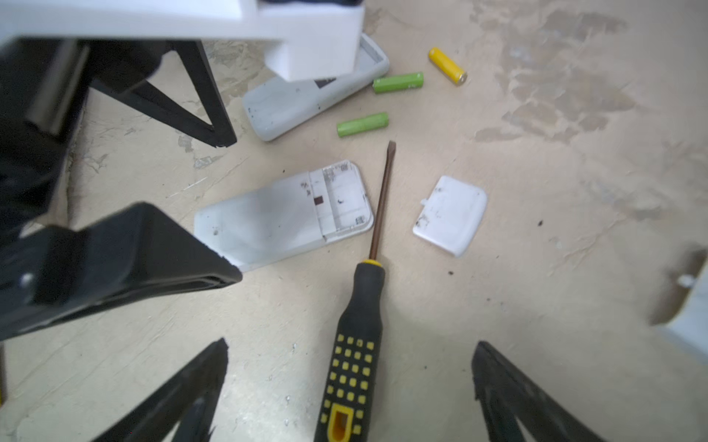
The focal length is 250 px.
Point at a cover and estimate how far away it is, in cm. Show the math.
Pixel: (450, 214)
Edge pixels: (434, 244), (466, 182)
Size in the image = sqrt((466 - 434)**2 + (244 - 182)**2) = 70 px
Real size ~ 4.8 cm
Depth = focal length * real size / size in the image = 250 * 4.8 / 70 = 17.1 cm
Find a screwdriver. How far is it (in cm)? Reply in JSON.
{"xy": [358, 329], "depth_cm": 13.2}
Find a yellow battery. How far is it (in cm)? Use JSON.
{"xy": [447, 65], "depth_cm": 21.5}
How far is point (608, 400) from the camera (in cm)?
12.5
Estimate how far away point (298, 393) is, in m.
0.147
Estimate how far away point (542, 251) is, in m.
0.156
